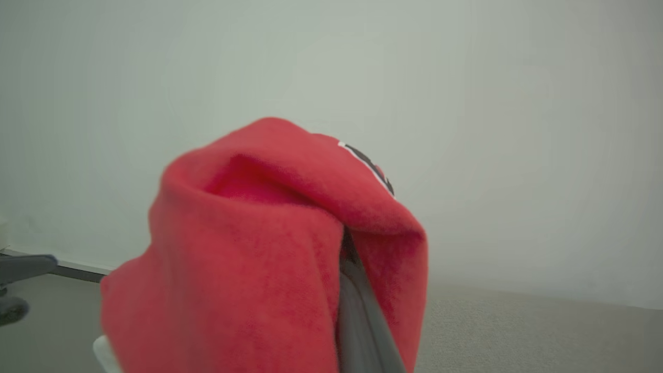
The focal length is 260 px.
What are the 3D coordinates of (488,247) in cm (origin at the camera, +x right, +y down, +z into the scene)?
(44.6, 17.3, 70.7)

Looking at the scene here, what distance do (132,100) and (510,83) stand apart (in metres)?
0.943

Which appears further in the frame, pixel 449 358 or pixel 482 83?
pixel 482 83

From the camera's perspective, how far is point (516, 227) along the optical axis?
69.0cm

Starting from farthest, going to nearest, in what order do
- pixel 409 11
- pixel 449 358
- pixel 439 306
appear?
pixel 409 11 → pixel 439 306 → pixel 449 358

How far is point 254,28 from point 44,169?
74.5cm

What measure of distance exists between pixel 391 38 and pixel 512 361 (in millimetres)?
651

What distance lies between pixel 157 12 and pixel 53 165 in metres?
0.539

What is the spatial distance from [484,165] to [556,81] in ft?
0.819

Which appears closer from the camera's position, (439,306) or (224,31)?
(439,306)

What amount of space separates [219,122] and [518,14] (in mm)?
746

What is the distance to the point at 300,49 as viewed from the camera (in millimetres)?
618

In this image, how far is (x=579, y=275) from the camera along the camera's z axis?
28.00 inches

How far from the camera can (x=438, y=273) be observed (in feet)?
2.401

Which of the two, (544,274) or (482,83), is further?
(544,274)

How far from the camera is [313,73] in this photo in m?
0.628

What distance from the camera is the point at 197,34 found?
2.033ft

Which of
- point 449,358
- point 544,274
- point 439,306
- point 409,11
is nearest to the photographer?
point 449,358

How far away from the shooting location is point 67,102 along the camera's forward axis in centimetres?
66.7

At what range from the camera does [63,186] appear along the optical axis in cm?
71.8

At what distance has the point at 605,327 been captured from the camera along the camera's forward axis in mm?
399

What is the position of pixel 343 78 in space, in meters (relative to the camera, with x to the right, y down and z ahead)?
(0.027, -0.256, 0.628)

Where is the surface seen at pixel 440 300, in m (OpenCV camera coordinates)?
(0.198, 0.209, 0.447)
